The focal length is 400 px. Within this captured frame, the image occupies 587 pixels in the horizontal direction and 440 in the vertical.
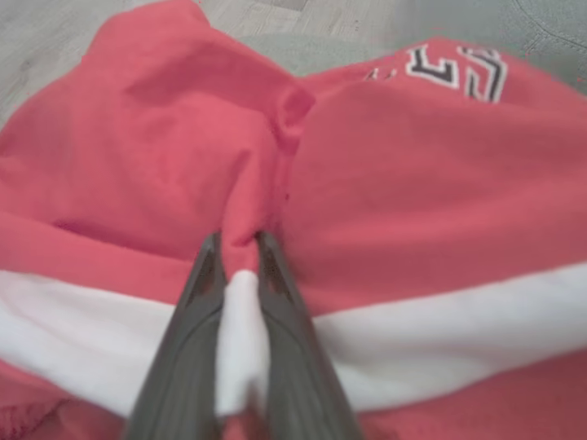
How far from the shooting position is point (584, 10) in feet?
1.296

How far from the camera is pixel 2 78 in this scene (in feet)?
2.402

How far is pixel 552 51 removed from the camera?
1.282 feet

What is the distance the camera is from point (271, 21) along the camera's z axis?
3.192 feet

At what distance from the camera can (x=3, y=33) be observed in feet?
2.690

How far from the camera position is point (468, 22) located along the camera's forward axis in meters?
0.483

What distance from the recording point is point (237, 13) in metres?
0.981

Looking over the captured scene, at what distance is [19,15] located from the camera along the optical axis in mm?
874

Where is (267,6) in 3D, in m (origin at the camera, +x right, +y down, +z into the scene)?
(-0.067, -0.560, 1.023)

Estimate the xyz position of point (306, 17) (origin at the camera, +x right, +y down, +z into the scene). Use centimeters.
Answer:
(3.4, -51.5, 100.8)

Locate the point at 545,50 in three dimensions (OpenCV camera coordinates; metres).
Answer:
(0.233, -0.158, 0.393)

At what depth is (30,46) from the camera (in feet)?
2.650
